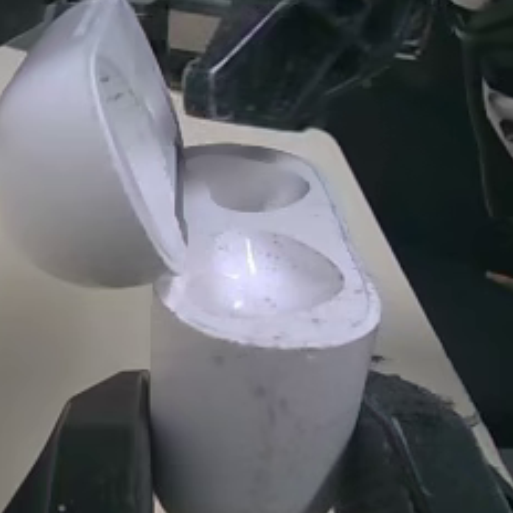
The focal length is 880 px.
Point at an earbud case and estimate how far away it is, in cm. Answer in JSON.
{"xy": [266, 310], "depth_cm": 7.6}
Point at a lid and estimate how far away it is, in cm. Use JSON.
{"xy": [85, 129], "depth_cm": 7.8}
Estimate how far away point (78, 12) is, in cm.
9.5
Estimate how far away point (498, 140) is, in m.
0.342
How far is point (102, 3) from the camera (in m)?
0.095
